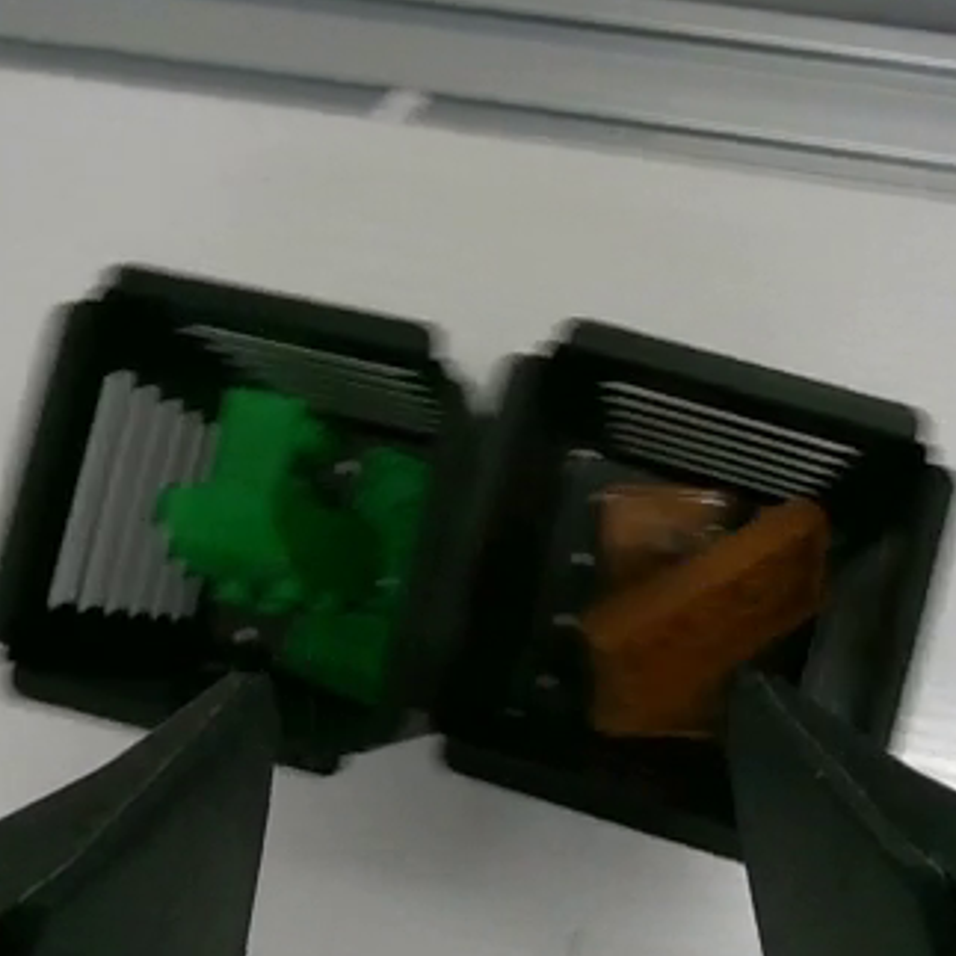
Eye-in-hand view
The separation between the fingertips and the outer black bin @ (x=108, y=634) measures 0.138 m.
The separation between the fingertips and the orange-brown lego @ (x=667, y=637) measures 0.120 m.
